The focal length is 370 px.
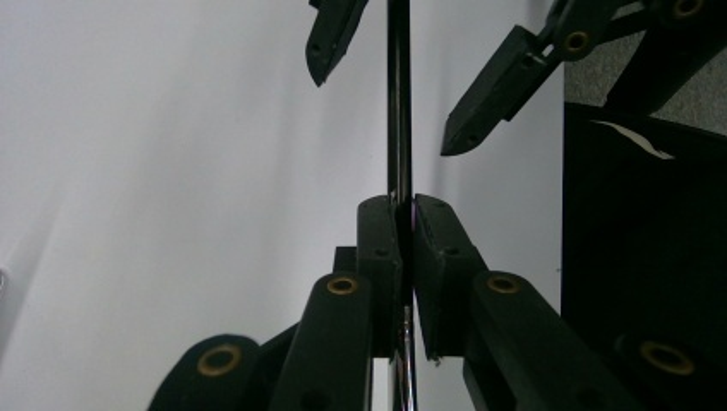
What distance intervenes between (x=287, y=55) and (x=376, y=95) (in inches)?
2.59

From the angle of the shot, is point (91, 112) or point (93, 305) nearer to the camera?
point (93, 305)

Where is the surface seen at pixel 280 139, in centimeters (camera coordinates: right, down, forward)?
(-5.1, -4.0, 22.7)

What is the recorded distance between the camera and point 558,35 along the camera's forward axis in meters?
0.097

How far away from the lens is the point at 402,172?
0.093m

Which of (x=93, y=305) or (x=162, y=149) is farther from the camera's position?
(x=162, y=149)

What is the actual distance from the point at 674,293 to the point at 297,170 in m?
0.231

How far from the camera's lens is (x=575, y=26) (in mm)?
95

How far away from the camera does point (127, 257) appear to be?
210mm

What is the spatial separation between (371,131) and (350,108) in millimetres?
20

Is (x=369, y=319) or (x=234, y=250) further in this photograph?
(x=234, y=250)

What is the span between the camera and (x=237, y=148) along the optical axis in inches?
8.90

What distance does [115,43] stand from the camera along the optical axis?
0.825 ft

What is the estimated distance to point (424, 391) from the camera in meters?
0.186

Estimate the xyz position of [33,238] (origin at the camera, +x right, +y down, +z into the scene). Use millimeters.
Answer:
(-193, 20, 216)

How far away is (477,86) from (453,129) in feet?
0.051

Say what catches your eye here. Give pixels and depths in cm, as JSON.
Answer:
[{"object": "thin black rod", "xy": [396, 103], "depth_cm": 9.5}]

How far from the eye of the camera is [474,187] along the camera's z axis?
21.3cm
